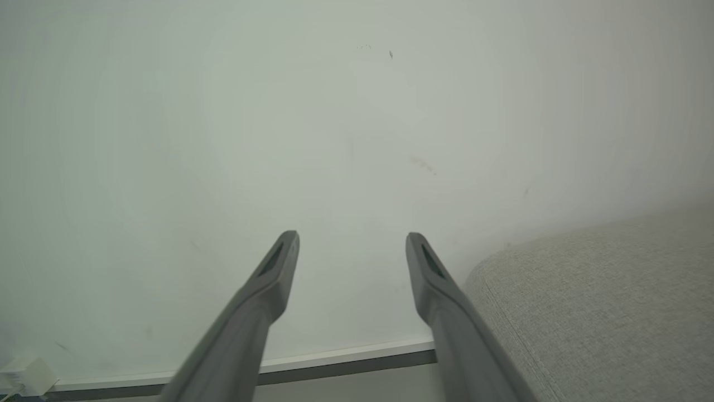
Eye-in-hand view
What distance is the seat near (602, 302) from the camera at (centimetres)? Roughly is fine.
approx. 23 cm

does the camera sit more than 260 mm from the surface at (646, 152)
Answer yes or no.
yes

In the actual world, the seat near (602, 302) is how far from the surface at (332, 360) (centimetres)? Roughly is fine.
approx. 49 cm

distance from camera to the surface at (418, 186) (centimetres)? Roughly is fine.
approx. 44 cm

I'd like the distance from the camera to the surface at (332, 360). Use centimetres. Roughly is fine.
approx. 56 cm

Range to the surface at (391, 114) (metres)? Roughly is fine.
approx. 0.40 m

